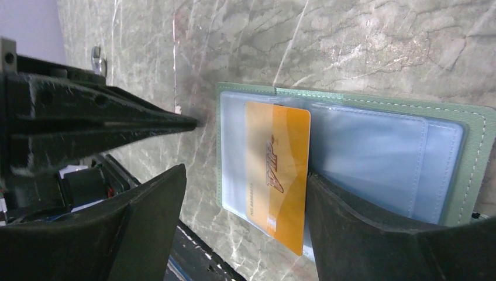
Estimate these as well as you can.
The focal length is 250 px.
Tell me how far the end effector's fingertips are from the orange-gold card at pixel (278, 124). Round it. approximately 3 centimetres
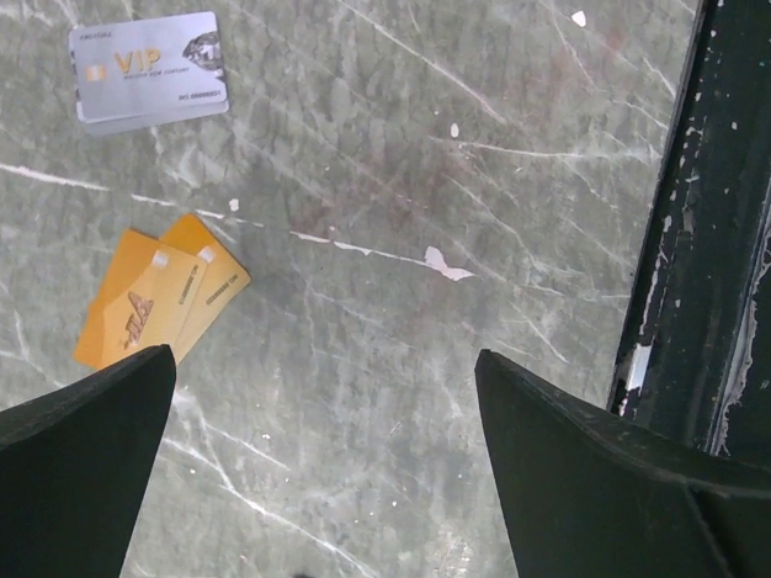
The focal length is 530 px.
Tell me how far the end effector's fingertips are from the silvery-white card at pixel (148, 62). Round it. approximately 25 centimetres
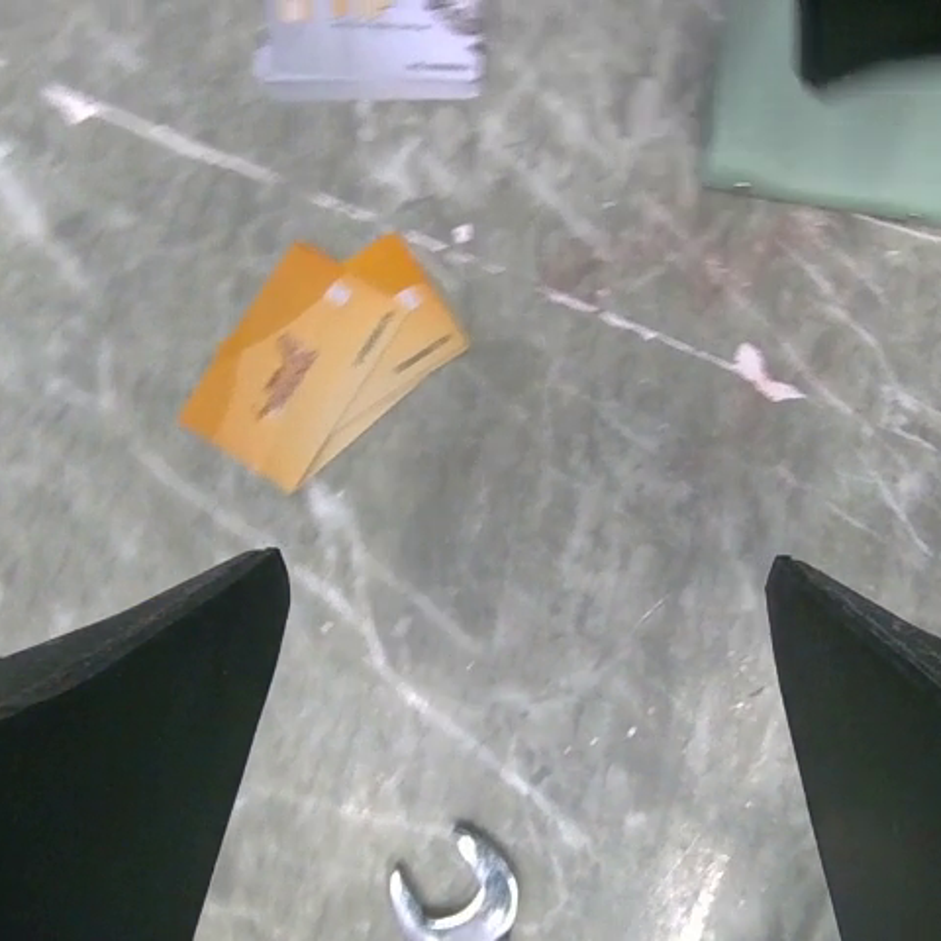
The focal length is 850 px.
Tell me how far the end effector's fingertips are from the silvery-white card at pixel (373, 49). Round it. approximately 28 centimetres
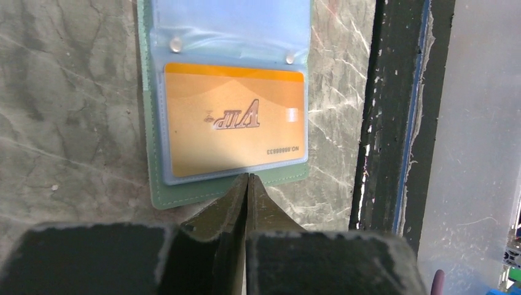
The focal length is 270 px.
Tell me how far the end effector's fingertips are from the orange-gold card at pixel (236, 106). Round it. approximately 4 centimetres
